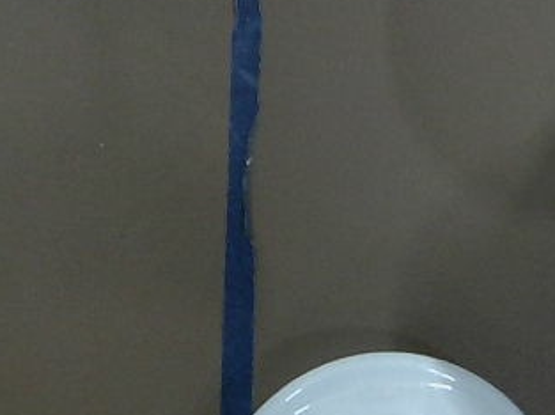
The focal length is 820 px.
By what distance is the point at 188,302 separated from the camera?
0.263 meters

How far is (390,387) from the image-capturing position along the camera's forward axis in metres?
0.249

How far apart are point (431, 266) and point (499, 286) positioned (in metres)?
0.023

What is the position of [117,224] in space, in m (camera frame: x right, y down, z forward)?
(-0.050, 0.005, 0.263)

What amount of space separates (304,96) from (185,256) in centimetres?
6.3

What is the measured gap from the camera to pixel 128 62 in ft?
0.861

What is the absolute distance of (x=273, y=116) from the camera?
26.2 centimetres

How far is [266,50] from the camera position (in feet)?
0.858

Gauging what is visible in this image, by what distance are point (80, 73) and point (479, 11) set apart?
0.423 feet

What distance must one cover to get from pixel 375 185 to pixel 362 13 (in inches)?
2.19

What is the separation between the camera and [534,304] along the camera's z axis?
0.262 metres

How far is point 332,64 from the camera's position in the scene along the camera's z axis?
0.857ft

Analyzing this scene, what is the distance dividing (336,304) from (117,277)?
0.069m

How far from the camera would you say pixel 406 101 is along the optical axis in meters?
0.261

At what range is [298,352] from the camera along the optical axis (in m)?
0.263

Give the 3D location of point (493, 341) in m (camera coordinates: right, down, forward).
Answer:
(0.069, 0.043, 0.262)

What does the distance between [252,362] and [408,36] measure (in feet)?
0.377

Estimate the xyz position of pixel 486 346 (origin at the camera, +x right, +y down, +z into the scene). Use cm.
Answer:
(6.7, 4.4, 26.2)
